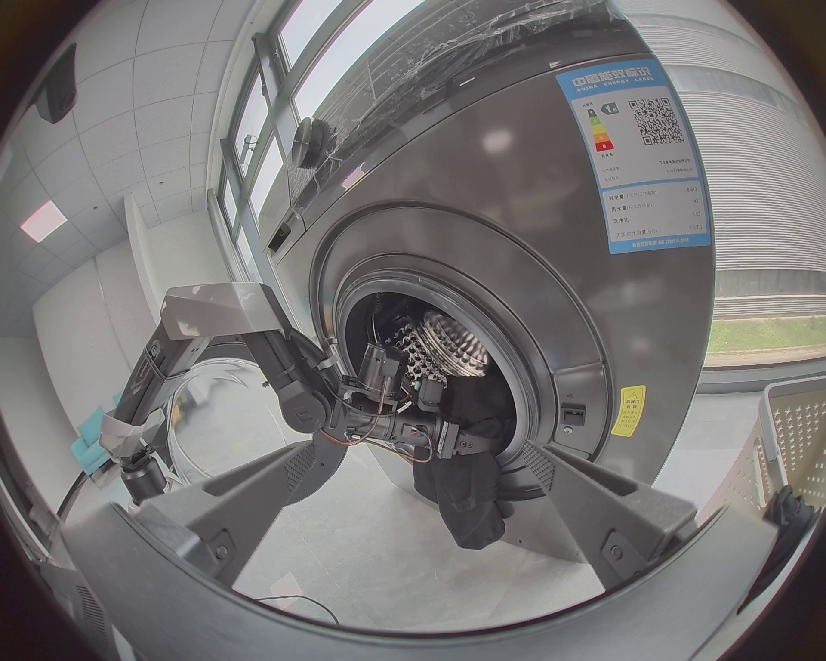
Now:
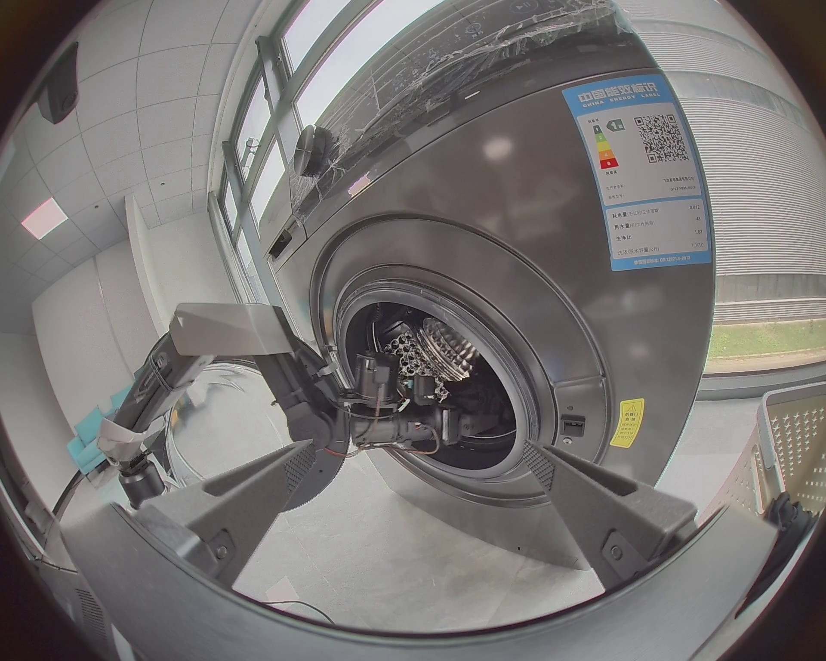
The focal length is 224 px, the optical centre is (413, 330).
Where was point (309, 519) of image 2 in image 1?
[312, 513]
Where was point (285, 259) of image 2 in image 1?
[284, 252]
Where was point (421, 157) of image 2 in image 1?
[418, 145]
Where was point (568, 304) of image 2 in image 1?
[567, 288]
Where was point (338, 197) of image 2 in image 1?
[336, 187]
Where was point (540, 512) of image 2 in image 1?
[542, 505]
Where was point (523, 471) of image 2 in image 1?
[524, 464]
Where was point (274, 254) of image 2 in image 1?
[273, 248]
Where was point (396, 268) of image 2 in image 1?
[394, 257]
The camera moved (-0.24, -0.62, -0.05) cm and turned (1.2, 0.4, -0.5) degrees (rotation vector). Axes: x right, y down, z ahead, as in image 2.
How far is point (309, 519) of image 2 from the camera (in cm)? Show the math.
In image 1: (312, 513)
Lens distortion: too large to triangulate
Depth by eye ≈ 57.3 cm
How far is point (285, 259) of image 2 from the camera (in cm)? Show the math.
In image 1: (284, 252)
Lens distortion: too large to triangulate
Depth by eye ≈ 34.9 cm
